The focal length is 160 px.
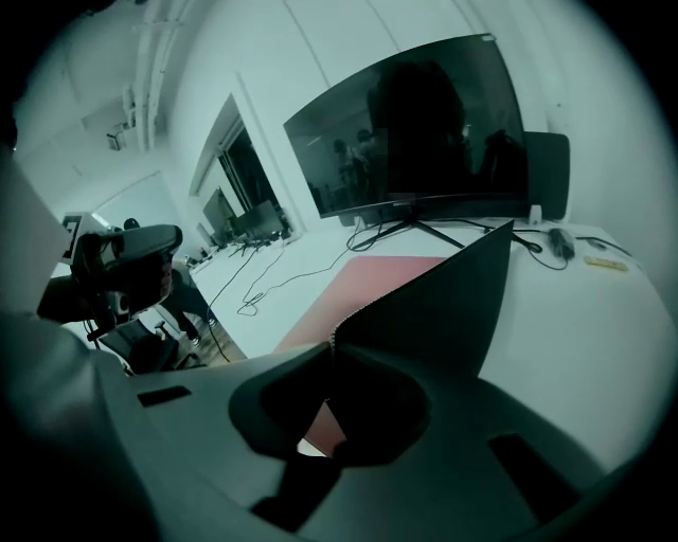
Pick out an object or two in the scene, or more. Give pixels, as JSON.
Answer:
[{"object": "black underside", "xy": [445, 297]}]

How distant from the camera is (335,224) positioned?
33.54 inches

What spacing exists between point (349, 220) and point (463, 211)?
16.85 inches

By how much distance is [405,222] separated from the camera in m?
0.492

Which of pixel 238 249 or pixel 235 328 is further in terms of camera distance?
pixel 238 249

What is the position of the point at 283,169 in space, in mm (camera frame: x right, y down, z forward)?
(-304, -555, 811)

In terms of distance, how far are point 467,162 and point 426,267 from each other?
255mm

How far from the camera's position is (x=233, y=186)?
55.97 inches

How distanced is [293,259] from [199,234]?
2.526 metres

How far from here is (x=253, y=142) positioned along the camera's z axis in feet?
2.476

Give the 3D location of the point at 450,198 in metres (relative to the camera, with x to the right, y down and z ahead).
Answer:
(0.275, -0.163, 0.319)

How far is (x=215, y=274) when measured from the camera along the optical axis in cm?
95.4

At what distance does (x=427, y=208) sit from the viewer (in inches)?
18.59

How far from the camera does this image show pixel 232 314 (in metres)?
0.448

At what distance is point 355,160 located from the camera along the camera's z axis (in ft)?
1.301

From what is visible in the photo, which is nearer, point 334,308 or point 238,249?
point 334,308

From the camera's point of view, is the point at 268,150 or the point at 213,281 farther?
the point at 213,281

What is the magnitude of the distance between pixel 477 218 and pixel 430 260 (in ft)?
0.884
